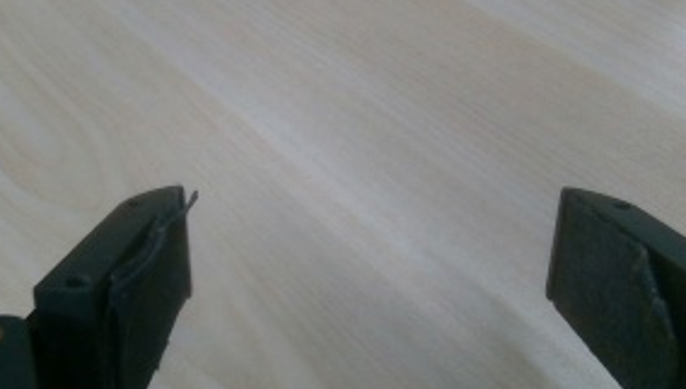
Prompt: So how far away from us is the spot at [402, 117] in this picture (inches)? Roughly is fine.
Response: 6 inches.

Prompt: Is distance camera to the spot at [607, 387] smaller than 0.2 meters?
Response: Yes.

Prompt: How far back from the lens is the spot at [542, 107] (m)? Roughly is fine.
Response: 0.15 meters.

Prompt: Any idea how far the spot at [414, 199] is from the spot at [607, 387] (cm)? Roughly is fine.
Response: 6 centimeters.

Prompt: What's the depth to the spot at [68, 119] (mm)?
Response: 162 millimeters.

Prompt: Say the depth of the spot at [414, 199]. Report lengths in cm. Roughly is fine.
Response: 14 centimeters.

